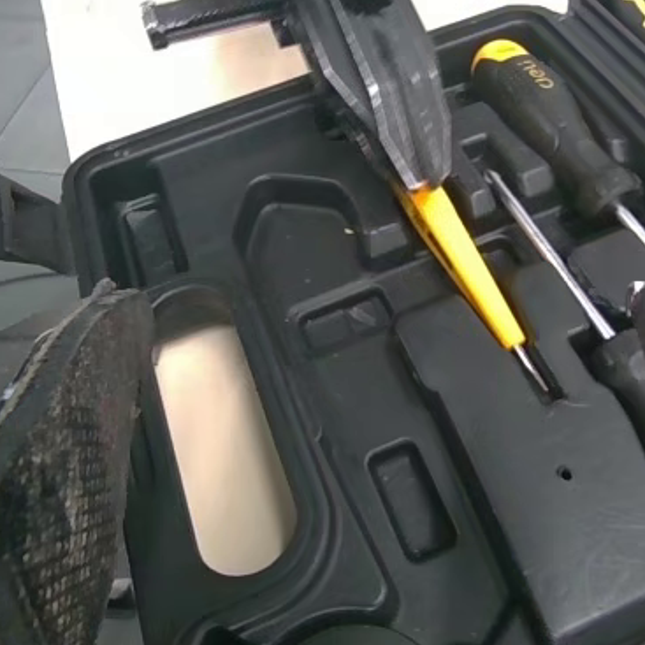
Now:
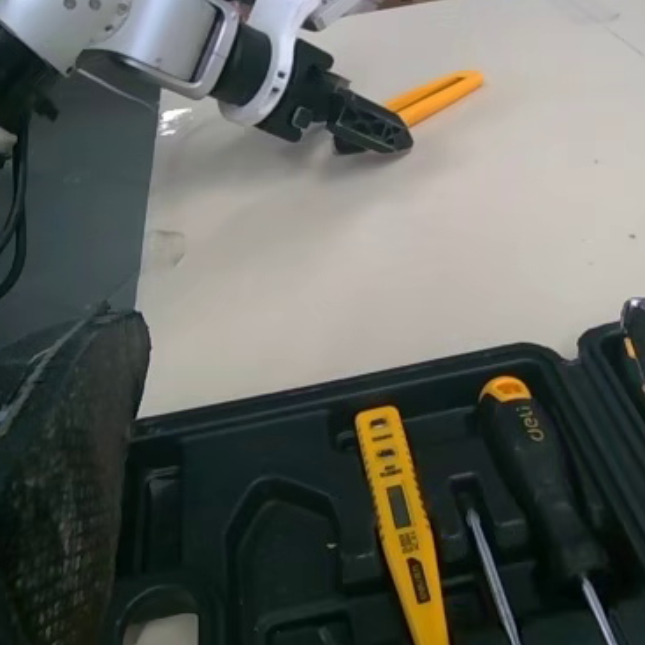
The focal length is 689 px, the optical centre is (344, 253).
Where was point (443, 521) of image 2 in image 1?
[463, 180]
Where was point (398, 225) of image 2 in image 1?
out of view
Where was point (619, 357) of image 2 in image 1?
[613, 1]
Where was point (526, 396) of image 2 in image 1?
[524, 53]
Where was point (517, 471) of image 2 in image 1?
[531, 122]
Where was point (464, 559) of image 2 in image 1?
[492, 214]
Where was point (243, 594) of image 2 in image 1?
[265, 290]
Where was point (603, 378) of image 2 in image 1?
[602, 23]
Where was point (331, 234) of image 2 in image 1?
out of view
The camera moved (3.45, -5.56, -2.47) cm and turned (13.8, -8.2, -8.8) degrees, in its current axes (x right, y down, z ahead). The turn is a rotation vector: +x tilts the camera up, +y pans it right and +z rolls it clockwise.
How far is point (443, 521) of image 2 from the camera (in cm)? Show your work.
In image 1: (463, 180)
Lens distortion: small
Corrected for the turn = (463, 180) rotated by (-13.8, 8.2, 8.8) degrees = (566, 375)
Disparity in y = 375 − 521 = -146 px
Pixels from centre = 375 − 253 = 122 px
Depth = (focal length × move down − pixels from centre × move ahead) / disparity = (689 × (-5.56) − 122 × (-2.47)) / (-146) = (-3830.84 − (-301.34)) / (-146) = -3529.5 / (-146) = 24.2 cm
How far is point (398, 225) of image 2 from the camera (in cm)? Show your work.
In image 1: out of view, so can't triangulate
Depth by eye ≈ 39.9 cm
